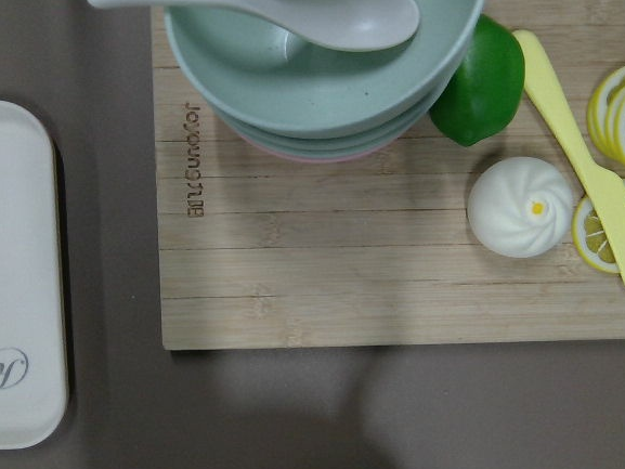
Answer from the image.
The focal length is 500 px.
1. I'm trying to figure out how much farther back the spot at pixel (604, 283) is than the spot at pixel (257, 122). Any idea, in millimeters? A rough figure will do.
116 mm
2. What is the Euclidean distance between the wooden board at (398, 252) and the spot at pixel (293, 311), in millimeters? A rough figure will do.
76 mm
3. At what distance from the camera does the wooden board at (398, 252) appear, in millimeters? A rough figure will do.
314 mm
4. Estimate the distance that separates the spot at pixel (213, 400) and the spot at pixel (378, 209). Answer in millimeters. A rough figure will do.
167 mm
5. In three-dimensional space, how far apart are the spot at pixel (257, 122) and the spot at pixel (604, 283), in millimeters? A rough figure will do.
248 mm
